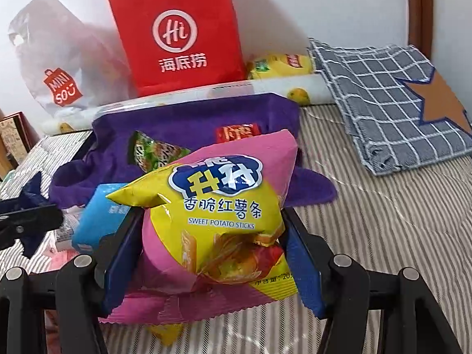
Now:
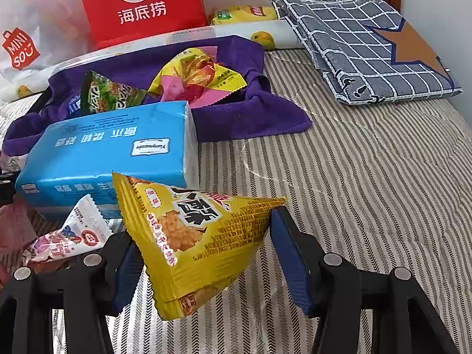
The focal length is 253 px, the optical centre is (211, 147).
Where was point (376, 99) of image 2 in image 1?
[399, 168]
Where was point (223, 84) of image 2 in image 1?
hidden
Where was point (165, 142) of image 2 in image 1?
hidden
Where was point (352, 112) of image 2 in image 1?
[376, 180]
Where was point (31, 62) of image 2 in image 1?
[73, 101]
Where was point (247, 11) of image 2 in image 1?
[284, 61]
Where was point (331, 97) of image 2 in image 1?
[359, 163]
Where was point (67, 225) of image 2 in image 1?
hidden
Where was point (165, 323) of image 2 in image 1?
out of view
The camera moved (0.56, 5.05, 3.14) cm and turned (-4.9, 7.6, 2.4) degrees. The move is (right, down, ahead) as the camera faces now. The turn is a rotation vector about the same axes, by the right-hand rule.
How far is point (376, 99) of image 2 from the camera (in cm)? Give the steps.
In image 1: (399, 168)
Lens distortion: too large to triangulate
Estimated depth ≈ 24.6 cm
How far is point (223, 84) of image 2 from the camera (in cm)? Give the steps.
In image 1: hidden, so can't triangulate
Estimated depth ≈ 26.2 cm
